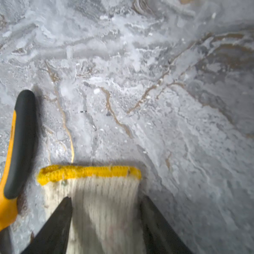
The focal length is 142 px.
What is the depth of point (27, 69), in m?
0.139
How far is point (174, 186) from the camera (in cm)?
9.4
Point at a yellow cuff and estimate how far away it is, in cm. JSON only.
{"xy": [89, 171], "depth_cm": 9.7}
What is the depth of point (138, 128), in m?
0.105
